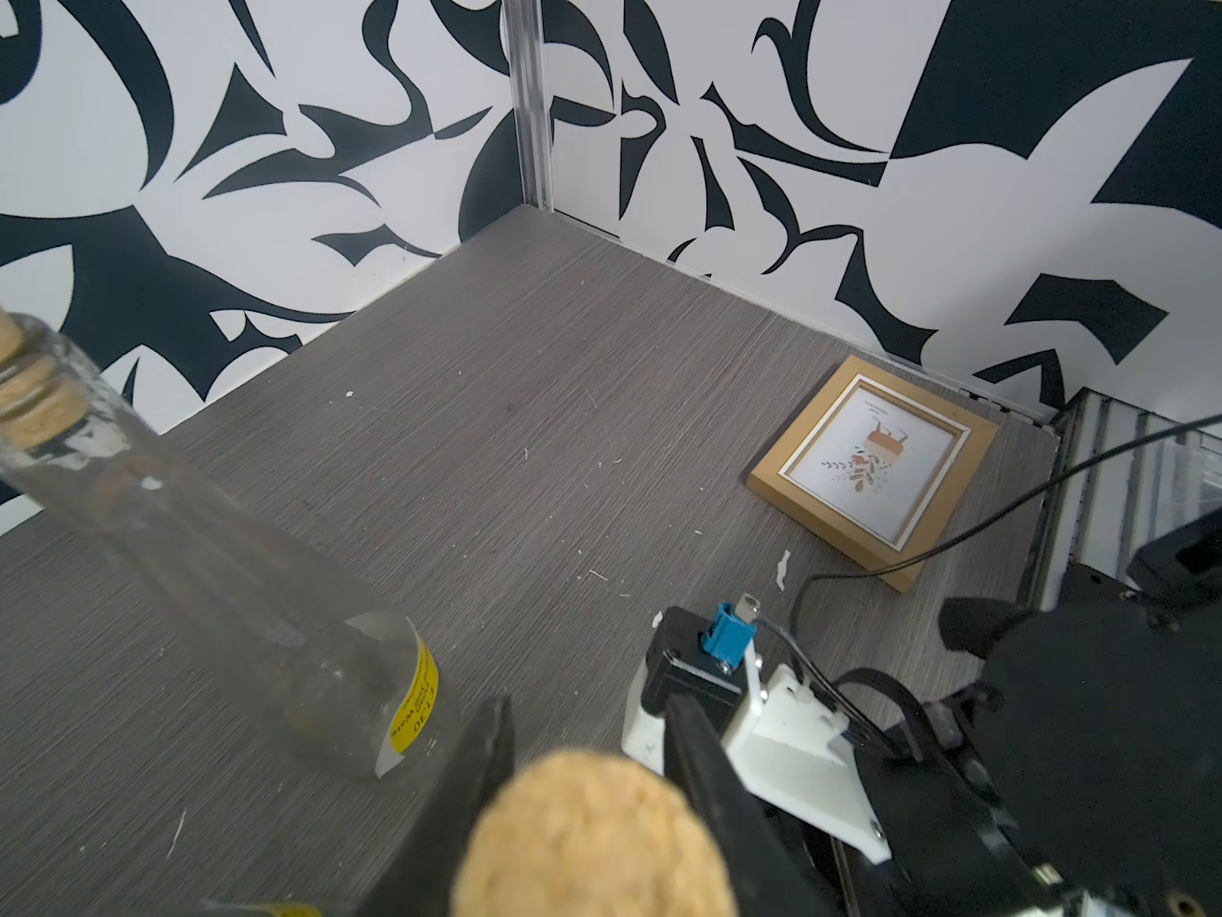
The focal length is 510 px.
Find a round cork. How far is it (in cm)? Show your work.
Position in the image: (588, 842)
Opposite edges: (473, 834), (709, 834)
Size in pixels = 709 - 473 = 236 px
True size ≈ 3.0 cm
Distance from the camera = focal length × true size / size in pixels = 510 × 3.0 / 236 = 6.5 cm
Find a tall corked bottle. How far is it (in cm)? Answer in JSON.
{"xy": [323, 663], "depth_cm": 21.0}
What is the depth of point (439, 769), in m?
0.338
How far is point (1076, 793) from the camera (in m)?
0.113
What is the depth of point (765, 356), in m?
0.565
